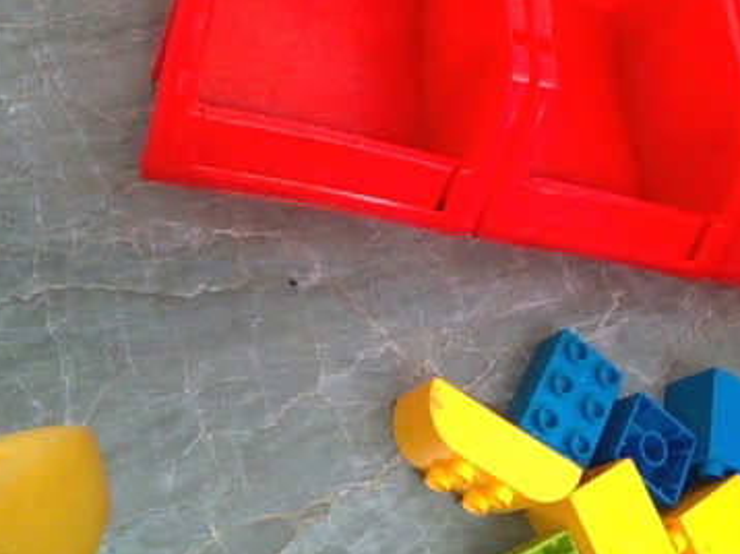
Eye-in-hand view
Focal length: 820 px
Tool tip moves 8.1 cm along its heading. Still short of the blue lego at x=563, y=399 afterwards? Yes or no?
yes

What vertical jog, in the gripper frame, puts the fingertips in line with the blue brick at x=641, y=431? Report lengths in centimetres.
It's 16.3 cm down in the gripper's frame.

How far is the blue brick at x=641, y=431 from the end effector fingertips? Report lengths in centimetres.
I estimate 24.6 cm.

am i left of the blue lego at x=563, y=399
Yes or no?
yes

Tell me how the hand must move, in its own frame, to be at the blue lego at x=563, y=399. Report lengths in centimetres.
Move the gripper 2.6 cm right, 14.4 cm down and 17.0 cm forward.

